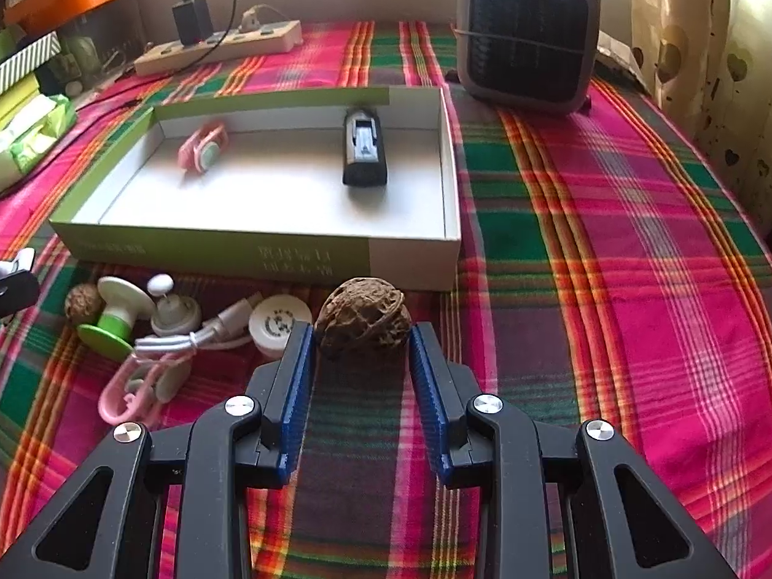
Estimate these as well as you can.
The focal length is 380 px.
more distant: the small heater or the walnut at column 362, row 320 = small heater
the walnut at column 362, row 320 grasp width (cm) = 2.8
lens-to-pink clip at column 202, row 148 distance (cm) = 24.9
